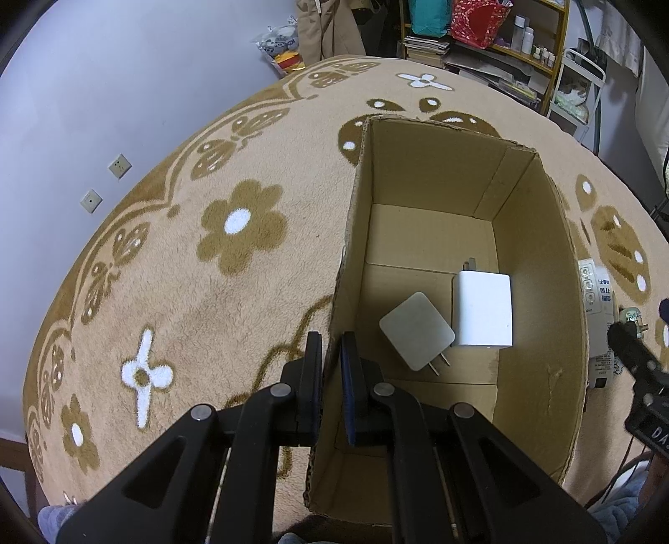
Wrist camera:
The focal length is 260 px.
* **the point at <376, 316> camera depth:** 21 centimeters.
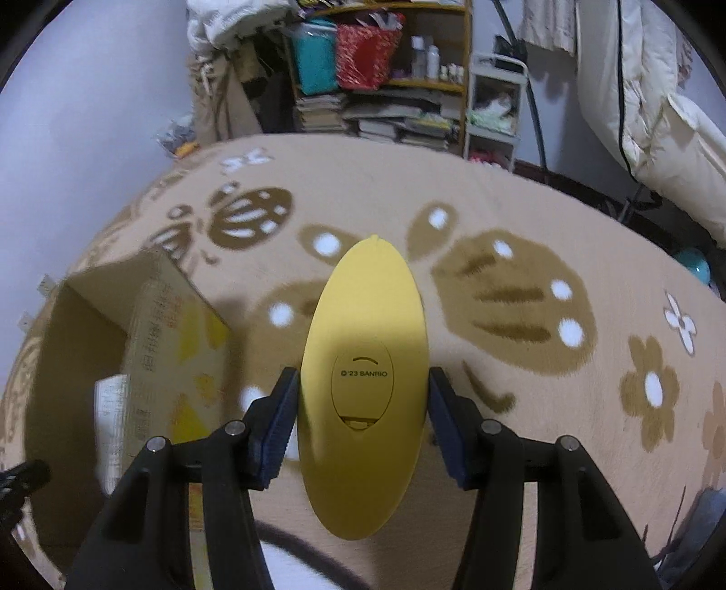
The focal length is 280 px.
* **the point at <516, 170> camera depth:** 105 centimeters.
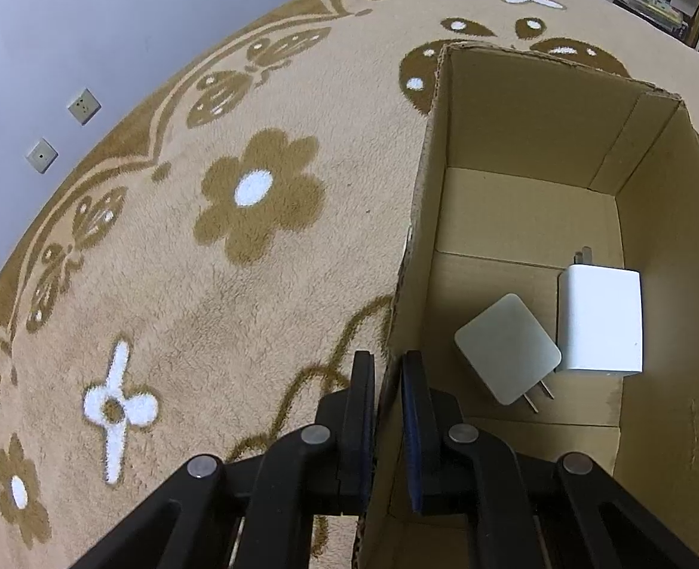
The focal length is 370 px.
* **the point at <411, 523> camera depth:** 18 centimeters.
